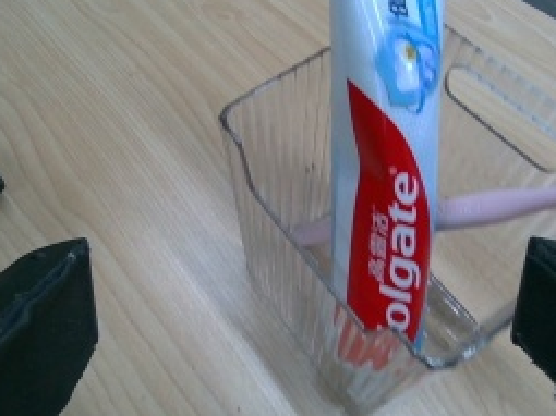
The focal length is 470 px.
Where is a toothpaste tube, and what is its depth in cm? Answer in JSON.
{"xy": [387, 1], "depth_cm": 15.6}
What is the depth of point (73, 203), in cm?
27.5
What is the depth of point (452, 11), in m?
0.37
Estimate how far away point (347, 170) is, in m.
0.18
